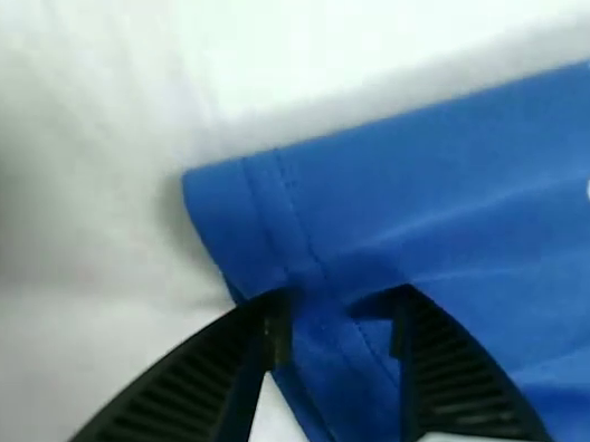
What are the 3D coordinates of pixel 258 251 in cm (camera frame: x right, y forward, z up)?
(-0.8, 11.6, -0.7)

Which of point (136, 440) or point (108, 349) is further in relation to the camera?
point (108, 349)

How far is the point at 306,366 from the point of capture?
136 mm

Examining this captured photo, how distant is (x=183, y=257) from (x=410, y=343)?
0.052 metres

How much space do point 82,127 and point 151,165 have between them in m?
0.014

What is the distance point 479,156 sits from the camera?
108mm

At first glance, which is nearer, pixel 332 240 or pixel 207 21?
pixel 207 21

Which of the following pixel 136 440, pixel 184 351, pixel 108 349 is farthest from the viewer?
pixel 108 349

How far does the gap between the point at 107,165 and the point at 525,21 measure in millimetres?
83

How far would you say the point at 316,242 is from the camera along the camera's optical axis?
0.383 ft

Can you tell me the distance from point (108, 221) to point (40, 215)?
0.043ft

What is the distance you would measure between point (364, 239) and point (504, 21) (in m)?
0.052

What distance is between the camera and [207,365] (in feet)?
0.325

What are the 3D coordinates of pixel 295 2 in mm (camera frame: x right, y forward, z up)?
(0, 86, 37)

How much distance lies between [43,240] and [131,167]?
2.6cm

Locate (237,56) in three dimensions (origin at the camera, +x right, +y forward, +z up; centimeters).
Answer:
(-1.0, 9.0, 2.9)

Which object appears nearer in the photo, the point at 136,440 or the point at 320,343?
the point at 136,440

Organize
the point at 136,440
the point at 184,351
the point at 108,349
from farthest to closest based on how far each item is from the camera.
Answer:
the point at 108,349 > the point at 184,351 > the point at 136,440

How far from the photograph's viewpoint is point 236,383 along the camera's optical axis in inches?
3.80

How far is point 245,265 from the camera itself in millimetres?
117

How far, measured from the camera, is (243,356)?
0.337 feet

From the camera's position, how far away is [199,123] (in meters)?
0.097

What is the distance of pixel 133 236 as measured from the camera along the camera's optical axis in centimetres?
10.9
